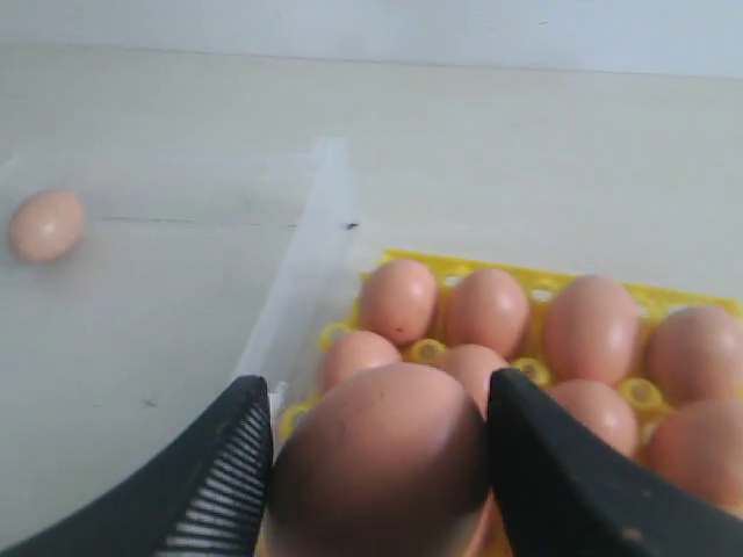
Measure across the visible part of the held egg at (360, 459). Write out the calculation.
True size ≈ 3.9 cm
Edge pixels: (278, 459), (485, 459)
Size in pixels = 485 − 278 = 207 px
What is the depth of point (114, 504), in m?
0.073
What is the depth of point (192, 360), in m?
0.345
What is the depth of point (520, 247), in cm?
38.4
